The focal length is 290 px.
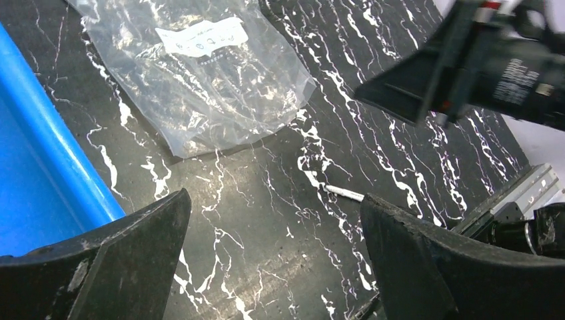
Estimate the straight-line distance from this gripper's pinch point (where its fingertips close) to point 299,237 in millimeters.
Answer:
234

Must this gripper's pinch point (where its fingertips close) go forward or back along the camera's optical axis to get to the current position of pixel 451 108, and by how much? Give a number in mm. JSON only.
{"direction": "forward", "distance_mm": 83}

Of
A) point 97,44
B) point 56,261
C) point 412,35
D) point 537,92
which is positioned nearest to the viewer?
point 56,261

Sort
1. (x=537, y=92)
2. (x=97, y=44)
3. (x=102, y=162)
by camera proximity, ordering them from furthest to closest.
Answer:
(x=97, y=44) → (x=102, y=162) → (x=537, y=92)

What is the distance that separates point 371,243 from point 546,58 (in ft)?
0.634

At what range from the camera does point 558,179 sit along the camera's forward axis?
25.01 inches

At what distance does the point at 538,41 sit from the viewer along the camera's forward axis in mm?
206

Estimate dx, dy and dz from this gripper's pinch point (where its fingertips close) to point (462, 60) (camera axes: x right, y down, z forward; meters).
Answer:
(0.144, -0.097, 0.069)

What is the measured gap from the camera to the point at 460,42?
0.681ft

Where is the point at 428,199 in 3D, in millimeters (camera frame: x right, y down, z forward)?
(250, 61, 475)

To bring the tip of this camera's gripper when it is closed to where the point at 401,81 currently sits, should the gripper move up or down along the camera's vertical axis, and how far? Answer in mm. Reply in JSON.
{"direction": "up", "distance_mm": 91}

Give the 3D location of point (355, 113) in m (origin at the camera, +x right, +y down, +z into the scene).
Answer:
(0.127, -0.081, 0.470)

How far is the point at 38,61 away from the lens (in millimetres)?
311

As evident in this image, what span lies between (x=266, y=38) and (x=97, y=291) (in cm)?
43.4

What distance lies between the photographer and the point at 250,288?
12.88 inches

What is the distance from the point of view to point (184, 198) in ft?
0.472

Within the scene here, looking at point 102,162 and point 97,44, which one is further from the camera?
point 97,44

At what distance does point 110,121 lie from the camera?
1.054ft

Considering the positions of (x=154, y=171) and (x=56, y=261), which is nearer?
(x=56, y=261)

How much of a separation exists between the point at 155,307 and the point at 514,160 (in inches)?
29.37

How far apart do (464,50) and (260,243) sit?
277mm

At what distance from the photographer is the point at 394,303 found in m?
0.104

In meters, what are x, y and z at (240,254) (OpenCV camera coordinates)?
(-0.042, 0.106, 0.334)

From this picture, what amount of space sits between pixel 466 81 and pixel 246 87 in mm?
267

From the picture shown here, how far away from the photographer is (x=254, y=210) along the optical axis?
35.7 centimetres

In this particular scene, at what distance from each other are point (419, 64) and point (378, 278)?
0.629 ft

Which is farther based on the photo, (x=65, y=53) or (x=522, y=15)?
(x=65, y=53)
